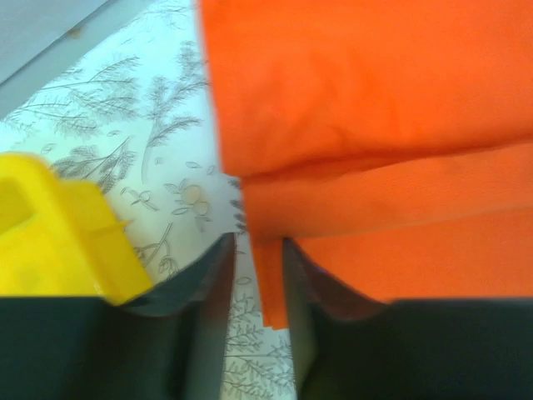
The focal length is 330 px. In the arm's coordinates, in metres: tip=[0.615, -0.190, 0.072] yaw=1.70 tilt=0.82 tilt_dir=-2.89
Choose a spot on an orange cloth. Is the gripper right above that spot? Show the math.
Orange cloth: at (376, 118)
Going straight down, the gripper lands at: (263, 234)
Offset right in the image ≈ 0.057 m
Offset up in the image ≈ 0.058 m
Image right, in the arm's axes = (cos(yaw), sin(yaw)) = (cos(1.70), sin(1.70)) = (-0.129, 0.992)
Image up, in the arm's axes = (-sin(yaw), cos(yaw)) = (-0.992, -0.129)
Move = offset right × image right + offset up × image up = 0.057 × (-0.129, 0.992) + 0.058 × (-0.992, -0.129) = (-0.065, 0.049) m
New position = tip + move = (0.615, -0.190) + (-0.065, 0.049) = (0.550, -0.141) m
Length of the move = √((-0.065)² + 0.049²) = 0.081 m
Lined up (within 0.02 m)? 0.081 ≥ 0.02, so no
